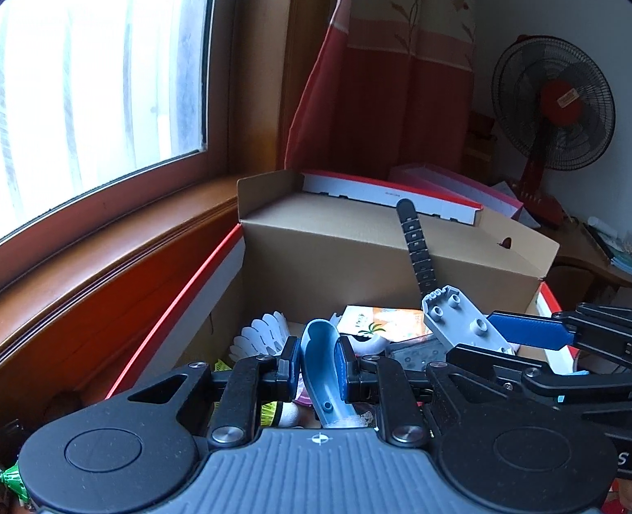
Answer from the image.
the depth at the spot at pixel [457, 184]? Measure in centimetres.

63.5 centimetres.

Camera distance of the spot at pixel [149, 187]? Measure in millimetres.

376 millimetres.

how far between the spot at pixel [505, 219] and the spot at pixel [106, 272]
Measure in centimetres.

51.6 centimetres.

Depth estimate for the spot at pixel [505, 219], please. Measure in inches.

15.4 inches.

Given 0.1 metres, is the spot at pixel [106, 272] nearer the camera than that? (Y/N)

N.

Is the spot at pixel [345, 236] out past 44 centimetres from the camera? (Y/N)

N.

